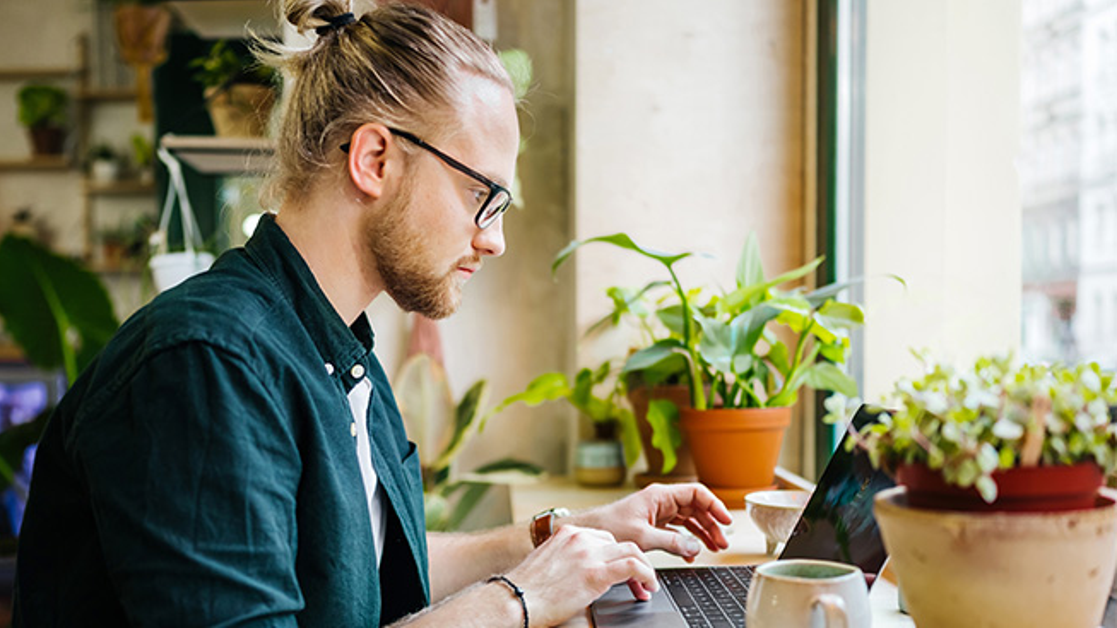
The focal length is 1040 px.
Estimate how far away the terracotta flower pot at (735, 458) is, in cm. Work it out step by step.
Edge pixels: (680, 422), (790, 422)
True size ~ 19.1 cm
Size in the image = 790 - 680 = 110 px
Depth = focal length * true size / size in the image = 1040 * 19.1 / 110 = 180.6 cm
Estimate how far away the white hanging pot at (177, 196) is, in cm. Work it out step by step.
Edge pixels: (158, 147), (203, 272)
True size ~ 27.4 cm
Size in the image = sqrt((203 - 158)**2 + (272 - 147)**2) = 133 px
Depth = focal length * true size / size in the image = 1040 * 27.4 / 133 = 214.3 cm
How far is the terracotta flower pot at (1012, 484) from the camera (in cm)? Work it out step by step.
Edge pixels: (899, 484), (1104, 481)
True size ~ 13.7 cm
Size in the image = sqrt((1104 - 899)**2 + (484 - 481)**2) = 205 px
Depth = focal length * true size / size in the image = 1040 * 13.7 / 205 = 69.5 cm
